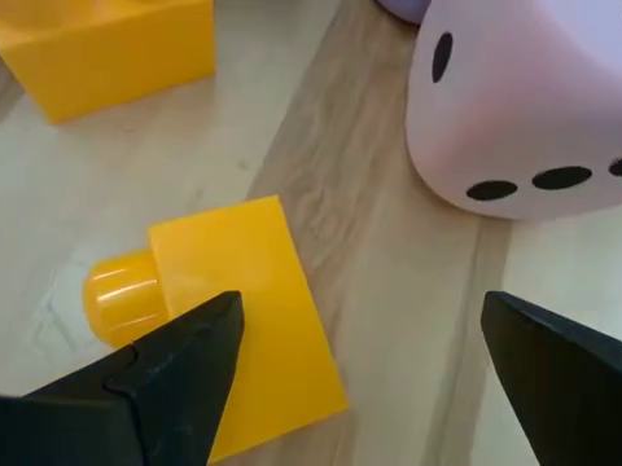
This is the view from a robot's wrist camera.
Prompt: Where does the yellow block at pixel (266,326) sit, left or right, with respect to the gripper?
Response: The answer is left.

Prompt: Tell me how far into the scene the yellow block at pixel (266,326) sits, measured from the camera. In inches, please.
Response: It's 4.4 in away.

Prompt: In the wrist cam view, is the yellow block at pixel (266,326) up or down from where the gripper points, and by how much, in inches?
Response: 0.2 in down.

